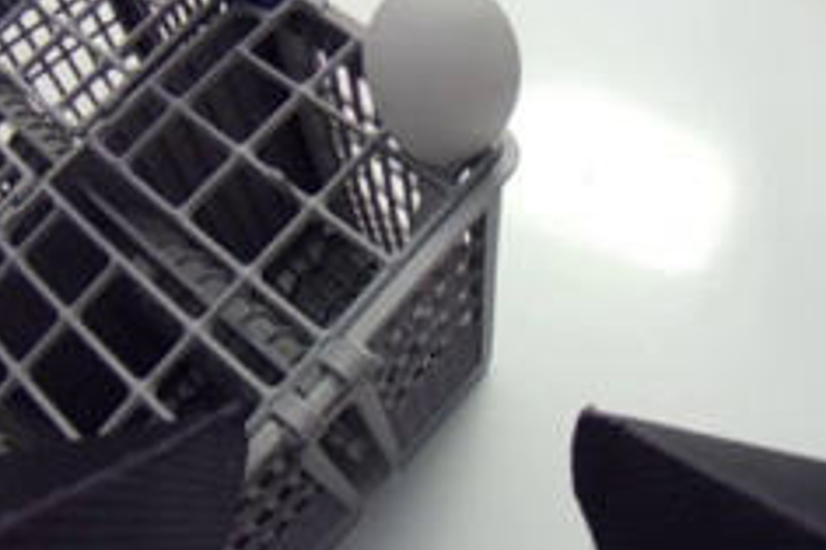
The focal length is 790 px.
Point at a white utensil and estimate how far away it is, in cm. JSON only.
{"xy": [442, 54], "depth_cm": 12.8}
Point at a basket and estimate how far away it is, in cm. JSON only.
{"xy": [22, 253], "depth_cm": 14.8}
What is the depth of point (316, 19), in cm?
16.7
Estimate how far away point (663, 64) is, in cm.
29.9
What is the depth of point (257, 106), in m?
0.171
